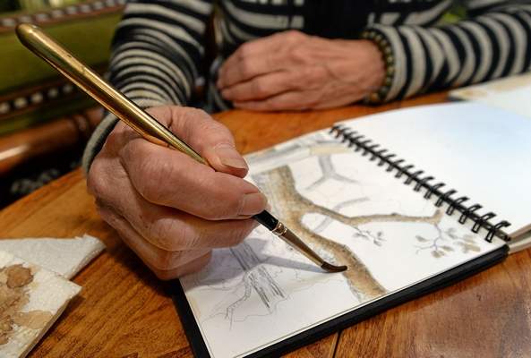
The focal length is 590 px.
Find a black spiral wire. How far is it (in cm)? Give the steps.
Location: (423, 183)
Edge pixels: (334, 126), (509, 239)
Size in the image = √((509 − 334)² + (239 − 126)²) = 208 px
Real size ≈ 12.0 cm
Depth = focal length × real size ÷ size in the image = 590 × 12.0 ÷ 208 = 34.0 cm
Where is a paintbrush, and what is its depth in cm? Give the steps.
Location: (140, 120)
Edge pixels: (19, 26), (341, 270)
Size in the image = √((341 − 19)² + (270 − 26)²) = 404 px
Real size ≈ 16.7 cm
Depth = focal length × real size ÷ size in the image = 590 × 16.7 ÷ 404 = 24.4 cm
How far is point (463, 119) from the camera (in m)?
0.397
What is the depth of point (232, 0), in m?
0.475
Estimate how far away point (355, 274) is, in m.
0.275
